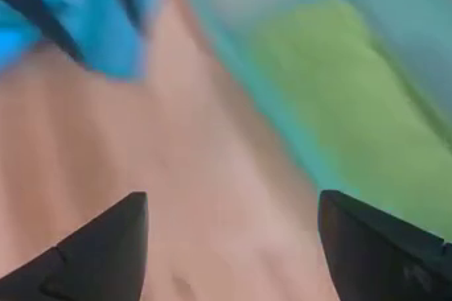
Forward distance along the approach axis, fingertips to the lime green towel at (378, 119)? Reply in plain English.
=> Depth-wise, along the approach, the lime green towel at (378, 119) lies in front of the fingers by 136 mm.
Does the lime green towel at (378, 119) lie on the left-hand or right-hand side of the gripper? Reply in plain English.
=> In the photo, the lime green towel at (378, 119) is found to the right of the gripper.
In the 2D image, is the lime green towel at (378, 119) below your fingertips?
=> No.
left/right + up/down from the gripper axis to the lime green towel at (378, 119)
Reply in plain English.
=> The sideways and vertical offset from the gripper's axis to the lime green towel at (378, 119) is 97 mm to the right and 23 mm down.
